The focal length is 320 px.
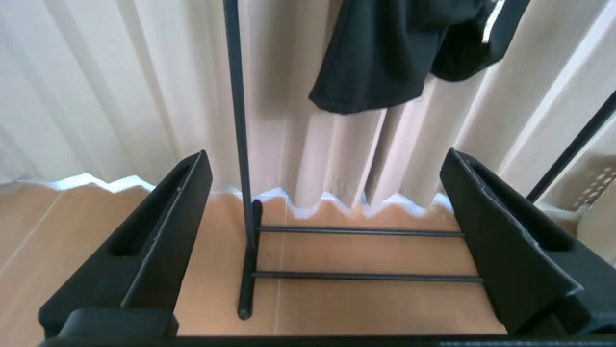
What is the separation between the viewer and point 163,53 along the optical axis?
0.81m

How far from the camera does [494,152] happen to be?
998 millimetres

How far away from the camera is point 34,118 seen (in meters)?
1.00

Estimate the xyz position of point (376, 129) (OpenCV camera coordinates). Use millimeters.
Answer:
(200, -121, 888)

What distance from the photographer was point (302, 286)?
967mm

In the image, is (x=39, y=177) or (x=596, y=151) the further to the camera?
(x=39, y=177)

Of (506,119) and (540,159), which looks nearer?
(506,119)

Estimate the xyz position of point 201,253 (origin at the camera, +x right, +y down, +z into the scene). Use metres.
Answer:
(-0.339, 0.266, 1.029)

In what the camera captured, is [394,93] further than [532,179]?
No

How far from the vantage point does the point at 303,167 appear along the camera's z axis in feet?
3.27

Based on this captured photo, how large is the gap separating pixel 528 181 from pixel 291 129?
0.86 metres

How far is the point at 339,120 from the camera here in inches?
37.49

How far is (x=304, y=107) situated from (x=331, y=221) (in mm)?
463

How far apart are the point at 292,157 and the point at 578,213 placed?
1.11 m

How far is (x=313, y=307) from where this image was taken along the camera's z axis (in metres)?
0.92

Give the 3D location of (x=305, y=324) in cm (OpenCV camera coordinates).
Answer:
(0.0, 42.9, 88.8)

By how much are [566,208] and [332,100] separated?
123.7 cm

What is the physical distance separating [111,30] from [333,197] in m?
0.85

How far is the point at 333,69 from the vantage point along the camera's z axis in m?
0.43

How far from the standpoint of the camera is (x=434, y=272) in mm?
1020

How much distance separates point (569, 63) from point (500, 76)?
0.15 m

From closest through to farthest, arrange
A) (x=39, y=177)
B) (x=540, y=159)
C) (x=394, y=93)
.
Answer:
(x=394, y=93)
(x=540, y=159)
(x=39, y=177)

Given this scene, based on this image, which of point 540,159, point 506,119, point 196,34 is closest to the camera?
point 196,34
